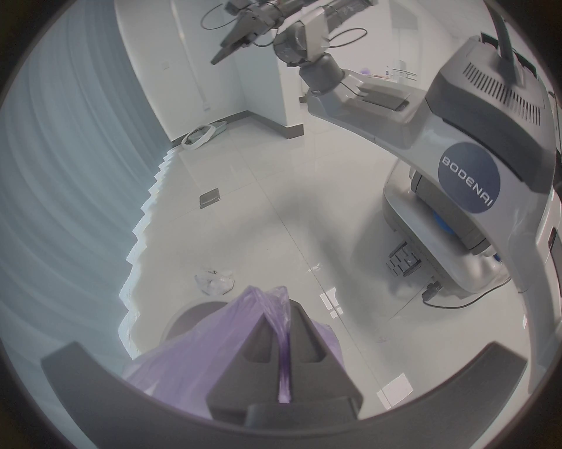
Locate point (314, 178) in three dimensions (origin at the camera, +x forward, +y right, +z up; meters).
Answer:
(0.722, 0.169, 0.232)

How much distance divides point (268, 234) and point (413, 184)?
46.8 cm

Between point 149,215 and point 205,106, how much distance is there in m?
1.495

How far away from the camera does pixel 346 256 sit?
1.528 feet

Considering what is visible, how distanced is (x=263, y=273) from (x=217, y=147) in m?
1.238

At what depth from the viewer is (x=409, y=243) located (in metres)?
0.296

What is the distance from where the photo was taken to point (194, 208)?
29.34 inches

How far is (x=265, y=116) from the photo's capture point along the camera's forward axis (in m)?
1.214

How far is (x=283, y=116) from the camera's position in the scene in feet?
3.109

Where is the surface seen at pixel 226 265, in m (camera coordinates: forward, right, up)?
(0.521, -0.196, -0.147)

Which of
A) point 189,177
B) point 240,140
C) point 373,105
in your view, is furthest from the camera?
point 240,140

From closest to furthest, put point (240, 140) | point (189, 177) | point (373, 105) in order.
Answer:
point (373, 105), point (189, 177), point (240, 140)

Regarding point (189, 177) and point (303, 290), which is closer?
point (303, 290)

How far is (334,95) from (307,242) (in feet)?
1.417

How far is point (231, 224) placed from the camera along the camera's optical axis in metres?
0.630

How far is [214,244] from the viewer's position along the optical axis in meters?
0.586

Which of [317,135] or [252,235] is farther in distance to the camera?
[317,135]

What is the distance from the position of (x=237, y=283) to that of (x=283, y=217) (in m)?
0.301

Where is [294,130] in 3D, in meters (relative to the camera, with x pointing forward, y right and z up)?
(1.009, 0.103, 0.698)

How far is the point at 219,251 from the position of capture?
560 millimetres

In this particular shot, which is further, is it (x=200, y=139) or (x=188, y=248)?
(x=200, y=139)

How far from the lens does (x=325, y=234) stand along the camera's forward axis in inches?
20.76

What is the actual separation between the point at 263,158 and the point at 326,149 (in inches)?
15.95
